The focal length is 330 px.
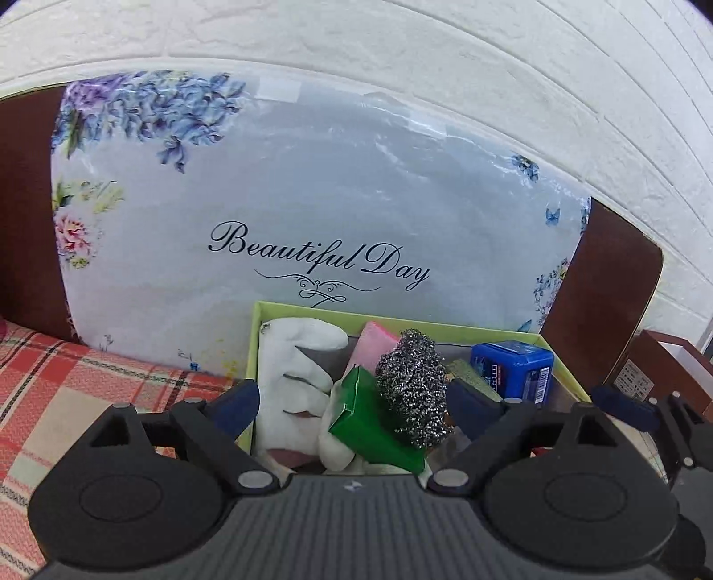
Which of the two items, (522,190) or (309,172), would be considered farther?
(522,190)

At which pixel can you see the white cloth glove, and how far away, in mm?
(294, 379), 193 mm

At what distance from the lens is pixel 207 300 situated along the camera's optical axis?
254 mm

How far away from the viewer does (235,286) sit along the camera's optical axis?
0.821 ft

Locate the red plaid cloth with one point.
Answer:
(58,393)

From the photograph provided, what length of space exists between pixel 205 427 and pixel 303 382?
118mm

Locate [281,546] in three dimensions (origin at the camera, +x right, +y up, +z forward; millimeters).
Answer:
(-11, -39, 42)

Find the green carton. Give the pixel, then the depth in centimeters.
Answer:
(370, 424), 17.2 centimeters

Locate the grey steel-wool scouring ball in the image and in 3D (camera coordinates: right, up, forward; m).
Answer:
[412, 395], at (0.034, -0.053, 0.179)

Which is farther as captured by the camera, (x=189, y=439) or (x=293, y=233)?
(x=293, y=233)

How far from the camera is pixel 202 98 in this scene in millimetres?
178

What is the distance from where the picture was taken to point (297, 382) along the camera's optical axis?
193 mm

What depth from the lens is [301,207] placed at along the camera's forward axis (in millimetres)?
226

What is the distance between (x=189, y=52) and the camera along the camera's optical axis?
174 millimetres

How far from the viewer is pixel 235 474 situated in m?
0.061

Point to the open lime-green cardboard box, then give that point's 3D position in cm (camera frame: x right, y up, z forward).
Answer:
(464, 333), at (9.9, -2.7, 28.1)

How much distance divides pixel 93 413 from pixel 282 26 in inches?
13.16

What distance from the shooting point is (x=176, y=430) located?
8.2 centimetres

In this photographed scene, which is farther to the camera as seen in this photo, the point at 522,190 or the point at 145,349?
the point at 145,349

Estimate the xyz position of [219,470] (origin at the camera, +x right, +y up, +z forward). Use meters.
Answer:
(-0.029, -0.037, 0.062)

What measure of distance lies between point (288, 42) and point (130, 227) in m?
0.184

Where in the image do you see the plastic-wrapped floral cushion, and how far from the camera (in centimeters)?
[285,196], 22.0 centimeters

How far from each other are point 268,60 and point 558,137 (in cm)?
26.0
